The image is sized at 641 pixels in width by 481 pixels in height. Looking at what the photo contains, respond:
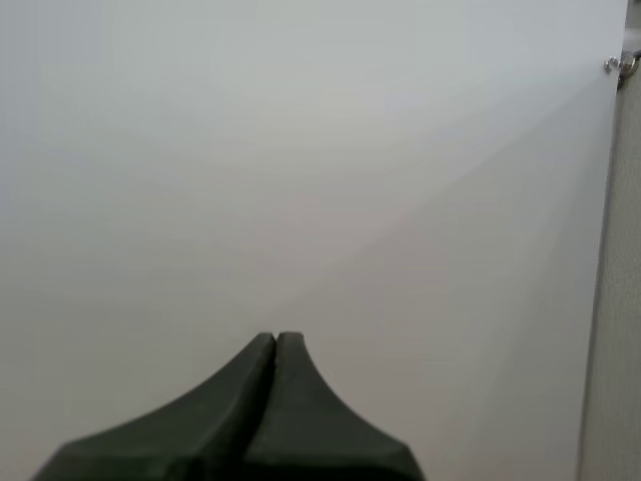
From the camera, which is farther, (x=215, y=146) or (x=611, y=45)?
(x=611, y=45)

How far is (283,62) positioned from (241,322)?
0.293m

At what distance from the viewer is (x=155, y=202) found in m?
0.421

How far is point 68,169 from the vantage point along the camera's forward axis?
0.405 metres

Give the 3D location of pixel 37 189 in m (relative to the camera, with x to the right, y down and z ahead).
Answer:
(-0.300, -0.058, 0.404)

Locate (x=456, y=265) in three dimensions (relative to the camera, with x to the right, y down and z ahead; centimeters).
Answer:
(15.9, 2.5, 46.5)

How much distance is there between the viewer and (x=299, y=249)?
1.456ft

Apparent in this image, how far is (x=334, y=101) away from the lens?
43.1 centimetres

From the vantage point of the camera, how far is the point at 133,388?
1.448 feet

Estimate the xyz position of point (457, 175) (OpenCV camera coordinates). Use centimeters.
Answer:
(15.7, -8.0, 45.3)

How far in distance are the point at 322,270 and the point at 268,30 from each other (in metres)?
0.268

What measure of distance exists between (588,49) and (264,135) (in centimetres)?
39.4

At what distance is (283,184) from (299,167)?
0.026m

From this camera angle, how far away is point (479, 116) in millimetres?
449

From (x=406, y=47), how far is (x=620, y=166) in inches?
11.39

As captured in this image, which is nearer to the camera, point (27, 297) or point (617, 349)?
point (27, 297)

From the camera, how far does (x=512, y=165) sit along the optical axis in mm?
458

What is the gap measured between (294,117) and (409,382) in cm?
34.1

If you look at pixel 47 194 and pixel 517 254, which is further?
pixel 517 254

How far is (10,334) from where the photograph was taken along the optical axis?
418 mm

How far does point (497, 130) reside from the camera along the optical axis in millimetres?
453
